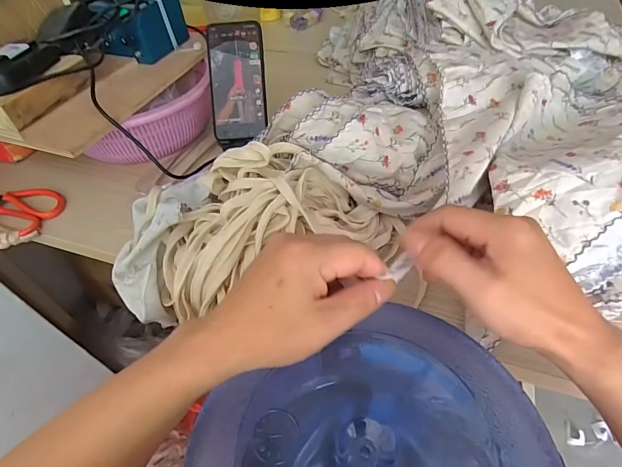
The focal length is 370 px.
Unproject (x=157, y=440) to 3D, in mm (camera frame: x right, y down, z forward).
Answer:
(-104, 140, 251)

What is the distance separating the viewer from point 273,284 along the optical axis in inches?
9.04

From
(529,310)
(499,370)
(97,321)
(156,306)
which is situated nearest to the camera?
(529,310)

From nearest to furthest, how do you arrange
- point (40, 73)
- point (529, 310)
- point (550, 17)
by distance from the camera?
point (529, 310)
point (40, 73)
point (550, 17)

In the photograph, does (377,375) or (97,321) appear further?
(97,321)

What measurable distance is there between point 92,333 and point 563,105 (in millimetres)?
1169

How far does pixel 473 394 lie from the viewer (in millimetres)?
260

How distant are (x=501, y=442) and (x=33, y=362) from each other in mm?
795

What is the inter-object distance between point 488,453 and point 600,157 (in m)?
0.280

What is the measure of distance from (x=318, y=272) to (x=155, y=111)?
40.4 centimetres

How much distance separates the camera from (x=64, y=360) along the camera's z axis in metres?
0.767

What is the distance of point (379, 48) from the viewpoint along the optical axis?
2.007 ft

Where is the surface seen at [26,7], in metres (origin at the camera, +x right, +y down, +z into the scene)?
(-0.419, -0.332, 0.544)

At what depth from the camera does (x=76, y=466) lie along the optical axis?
0.221 m

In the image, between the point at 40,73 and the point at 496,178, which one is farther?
the point at 40,73

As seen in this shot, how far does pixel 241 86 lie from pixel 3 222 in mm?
381

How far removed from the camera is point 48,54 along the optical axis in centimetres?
47.4

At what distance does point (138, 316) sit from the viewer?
408 mm

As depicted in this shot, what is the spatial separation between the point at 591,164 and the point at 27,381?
91.9 cm

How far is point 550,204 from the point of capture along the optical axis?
1.093 feet

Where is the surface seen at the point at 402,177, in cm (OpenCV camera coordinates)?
(9.6, -5.8, 38.5)

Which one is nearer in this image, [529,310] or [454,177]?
[529,310]

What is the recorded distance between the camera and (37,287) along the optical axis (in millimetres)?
909
